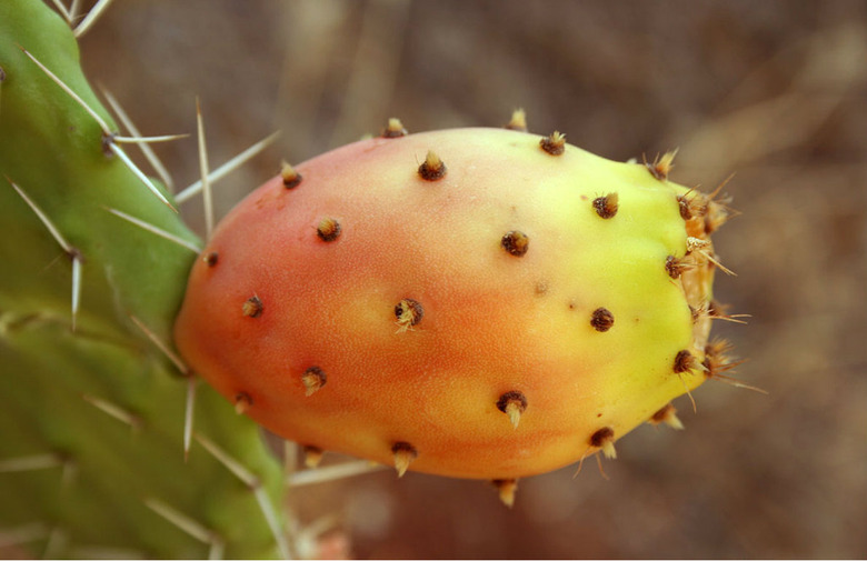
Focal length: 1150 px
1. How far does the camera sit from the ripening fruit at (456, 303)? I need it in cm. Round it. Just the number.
15
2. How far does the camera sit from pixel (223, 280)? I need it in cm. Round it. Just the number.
17
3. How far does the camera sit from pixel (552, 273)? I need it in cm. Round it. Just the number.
15
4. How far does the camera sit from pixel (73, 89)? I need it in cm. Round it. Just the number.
17
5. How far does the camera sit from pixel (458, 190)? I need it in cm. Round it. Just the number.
16
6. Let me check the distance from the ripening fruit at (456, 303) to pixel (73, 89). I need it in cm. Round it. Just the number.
7
